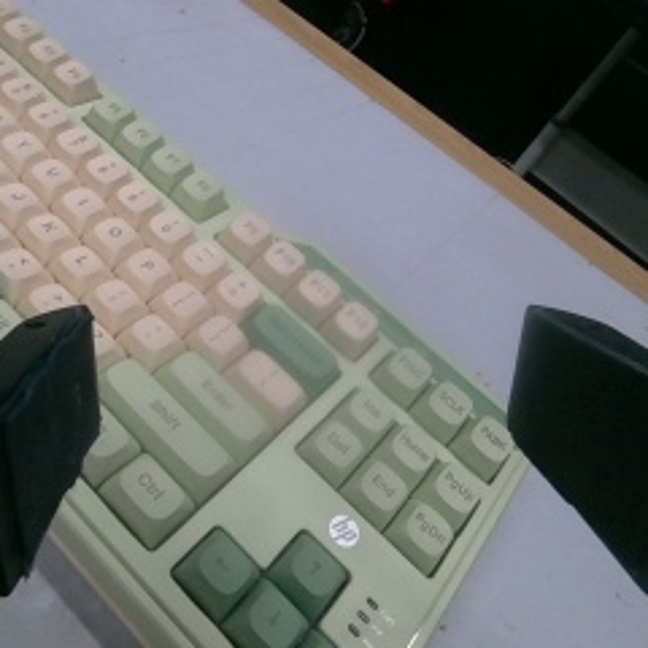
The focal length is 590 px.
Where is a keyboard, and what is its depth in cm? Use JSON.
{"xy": [290, 495], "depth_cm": 18.4}
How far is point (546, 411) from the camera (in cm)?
9.2
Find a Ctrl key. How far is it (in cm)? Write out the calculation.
Pixel: (147, 498)
Edge pixels: (119, 473), (174, 528)
Size in pixels = sqrt((174 - 119)^2 + (528 - 473)^2) = 78 px
Real size ≈ 2.2 cm
Distance from the camera = focal length * real size / size in pixels = 590 * 2.2 / 78 = 16.6 cm
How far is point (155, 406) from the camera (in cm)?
18.1
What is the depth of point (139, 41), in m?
0.38
